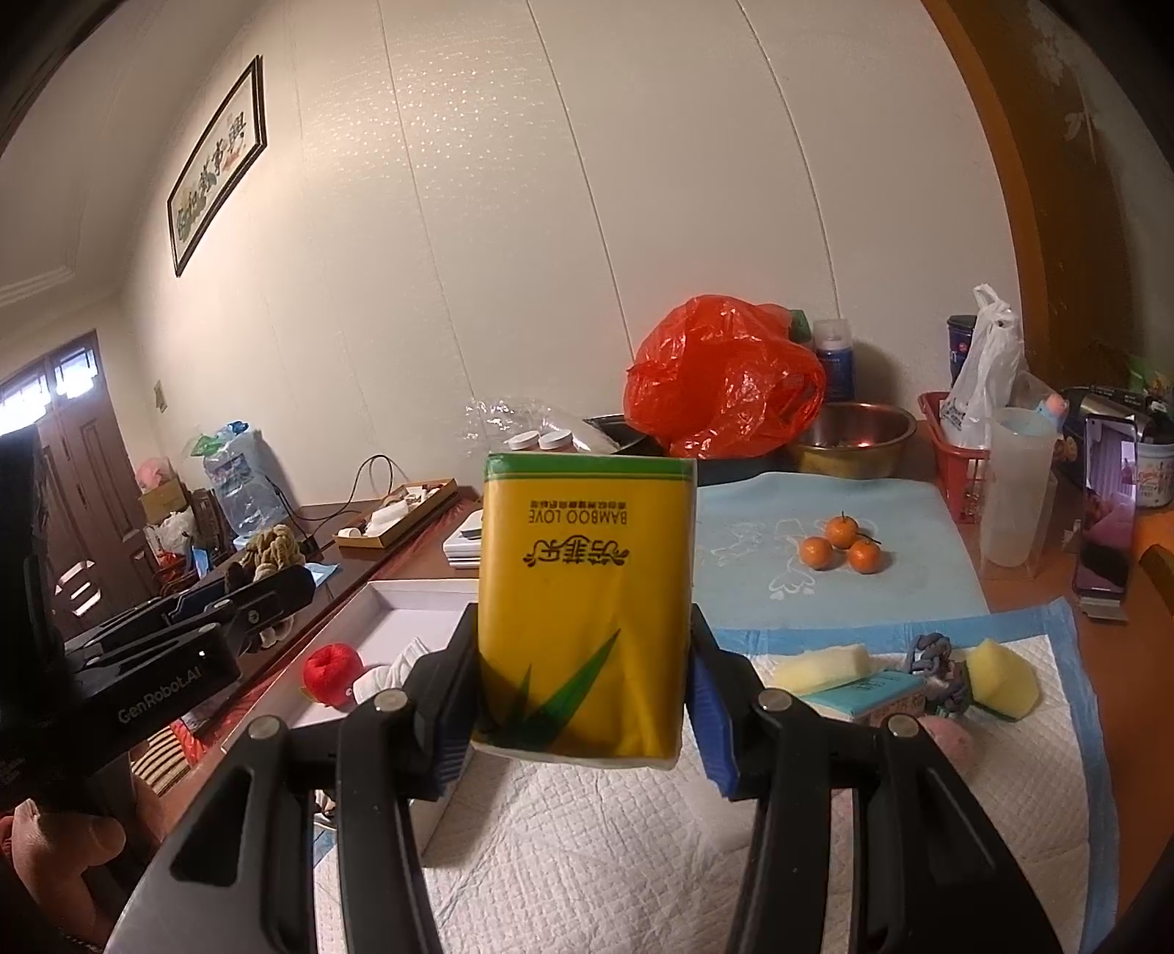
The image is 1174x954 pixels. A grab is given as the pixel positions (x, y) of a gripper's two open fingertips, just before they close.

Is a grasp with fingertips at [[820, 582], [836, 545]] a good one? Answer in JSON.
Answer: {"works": false, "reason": "blocked"}

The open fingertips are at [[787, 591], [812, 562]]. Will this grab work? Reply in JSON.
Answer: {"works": false, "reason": "finger_hits_object"}

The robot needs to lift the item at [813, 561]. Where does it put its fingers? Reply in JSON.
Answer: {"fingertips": [[791, 557], [841, 563]]}

